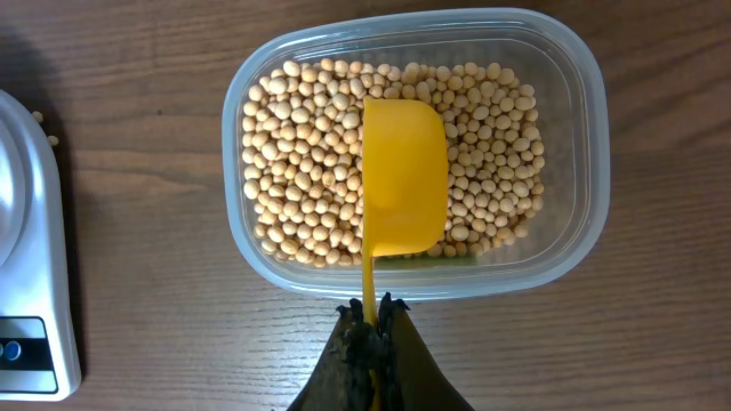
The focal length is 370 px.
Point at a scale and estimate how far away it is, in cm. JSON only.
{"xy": [39, 357], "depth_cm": 24.2}
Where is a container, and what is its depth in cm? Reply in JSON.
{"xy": [516, 38], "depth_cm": 15.3}
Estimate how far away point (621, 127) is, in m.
0.211
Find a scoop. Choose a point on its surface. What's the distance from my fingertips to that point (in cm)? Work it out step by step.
Where the fingertips would meet: at (361, 339), depth ≈ 9.5 cm
Scoop: at (404, 146), depth ≈ 13.2 cm
Ahead = object depth − fingertip depth = 13.2 − 9.5 = 3.7 cm
Right of the fingertips ≈ 1.5 cm
Down from the fingertips ≈ -5.5 cm
Distance = √(ahead² + right² + down²) = √(3.7² + 1.5² + (-5.5)²) = 6.8 cm
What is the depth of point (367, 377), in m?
0.067
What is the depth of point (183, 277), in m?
0.247
